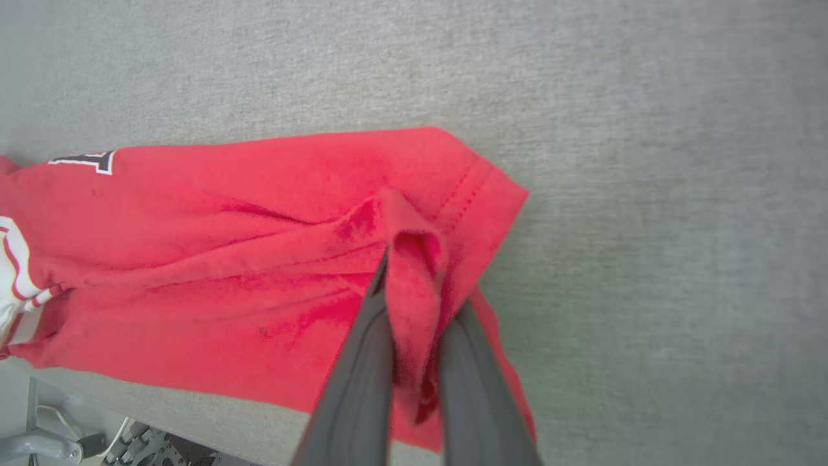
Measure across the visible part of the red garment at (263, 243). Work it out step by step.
Actual size ≈ 12.8 cm
Endpoints: (260, 140), (268, 401)
Size in pixels = sqrt((268 - 260)^2 + (401 - 140)^2) = 261 px
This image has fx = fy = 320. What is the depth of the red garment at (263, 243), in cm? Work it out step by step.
Depth = focal length * actual size / size in pixels = 320 * 12.8 / 261 = 15.7 cm
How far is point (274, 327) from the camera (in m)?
0.149
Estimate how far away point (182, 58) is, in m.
0.188
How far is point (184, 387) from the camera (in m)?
0.169
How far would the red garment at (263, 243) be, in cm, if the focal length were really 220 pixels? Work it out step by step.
Depth = focal length * actual size / size in pixels = 220 * 12.8 / 261 = 10.8 cm
